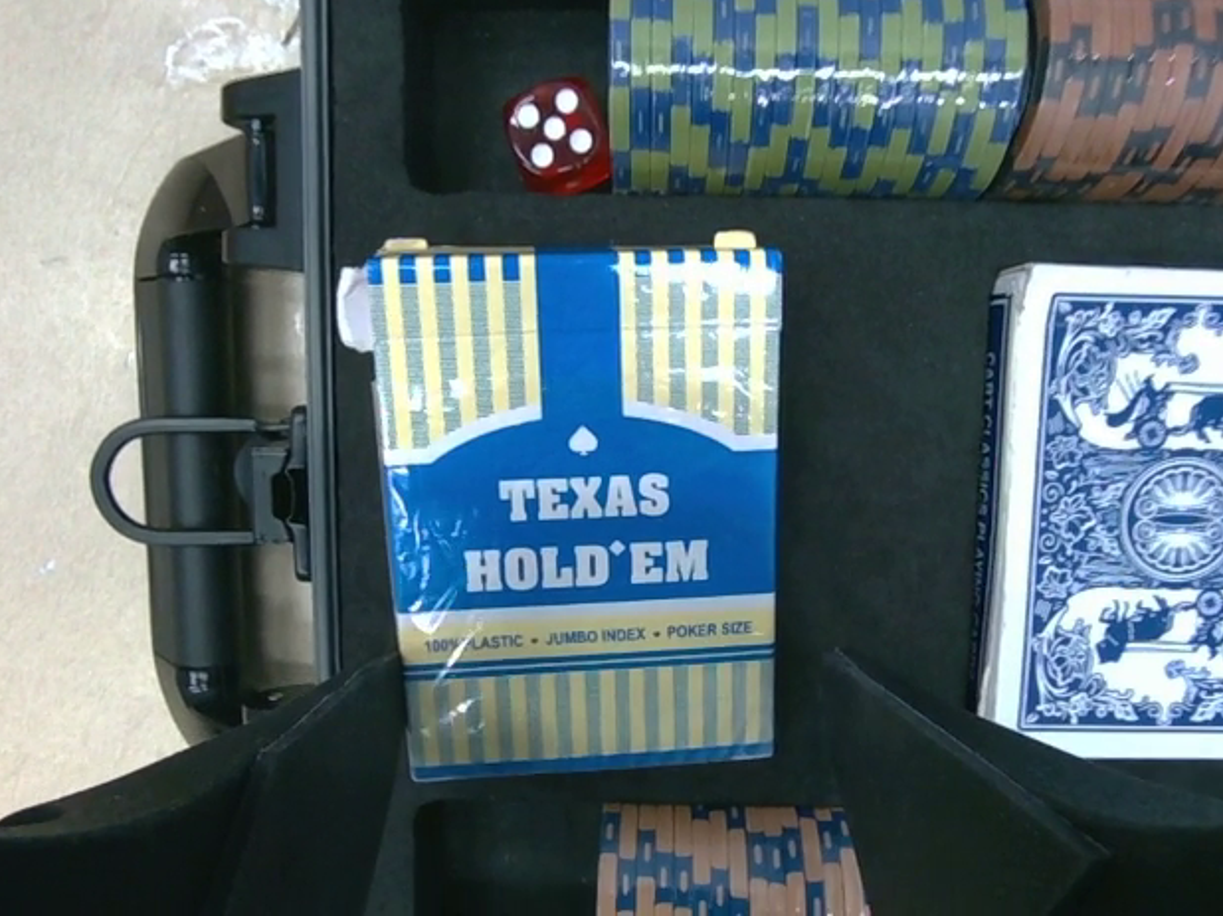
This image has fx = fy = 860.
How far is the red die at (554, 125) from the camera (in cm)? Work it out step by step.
Real size ≈ 2.0 cm
Edge pixels: (544, 83), (571, 193)
Apparent size = √((571 - 544)² + (193 - 83)²) = 113 px
Distance from the camera = focal length × real size / apparent size = 860 × 2.0 / 113 = 15.2 cm
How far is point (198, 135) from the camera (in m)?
0.205
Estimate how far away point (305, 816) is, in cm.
9.5
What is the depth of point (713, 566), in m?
0.149
